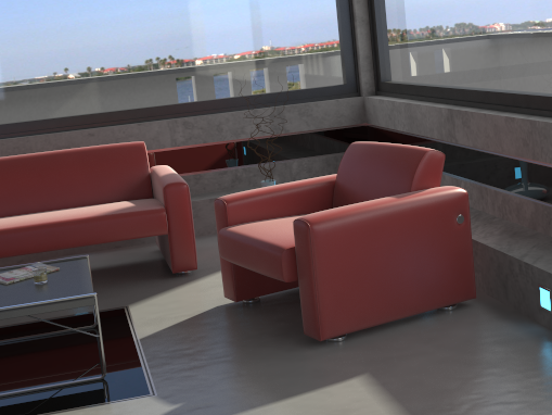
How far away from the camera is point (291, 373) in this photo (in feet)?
15.3

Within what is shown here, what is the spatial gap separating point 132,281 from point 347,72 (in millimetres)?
2975

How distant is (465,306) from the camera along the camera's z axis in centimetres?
540

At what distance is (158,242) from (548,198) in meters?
3.11

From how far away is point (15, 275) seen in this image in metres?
5.32

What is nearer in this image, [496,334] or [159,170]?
[496,334]

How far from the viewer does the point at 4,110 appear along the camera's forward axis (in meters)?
7.94

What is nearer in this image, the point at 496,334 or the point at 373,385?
the point at 373,385

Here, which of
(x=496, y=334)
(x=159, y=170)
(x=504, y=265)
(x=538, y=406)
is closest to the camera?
(x=538, y=406)

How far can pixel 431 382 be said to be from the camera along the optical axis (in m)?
4.36

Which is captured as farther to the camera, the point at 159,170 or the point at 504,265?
the point at 159,170

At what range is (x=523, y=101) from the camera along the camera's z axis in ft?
19.4

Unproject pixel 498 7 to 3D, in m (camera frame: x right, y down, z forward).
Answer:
(1.43, -1.29, 6.15)

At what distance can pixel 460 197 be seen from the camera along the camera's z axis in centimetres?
526

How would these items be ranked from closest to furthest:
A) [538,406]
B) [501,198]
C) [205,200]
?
[538,406] → [501,198] → [205,200]

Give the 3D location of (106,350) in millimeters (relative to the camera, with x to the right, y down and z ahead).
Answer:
(-921, 773, 5287)

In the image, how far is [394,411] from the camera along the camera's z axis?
4095mm

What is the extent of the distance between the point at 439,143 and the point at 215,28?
2.40m

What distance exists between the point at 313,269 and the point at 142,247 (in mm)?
3200

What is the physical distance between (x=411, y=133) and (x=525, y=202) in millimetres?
1818

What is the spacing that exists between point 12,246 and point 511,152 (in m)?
3.25

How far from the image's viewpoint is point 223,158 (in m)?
8.28

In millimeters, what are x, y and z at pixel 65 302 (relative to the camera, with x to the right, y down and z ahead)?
(-1023, 459, 4708)
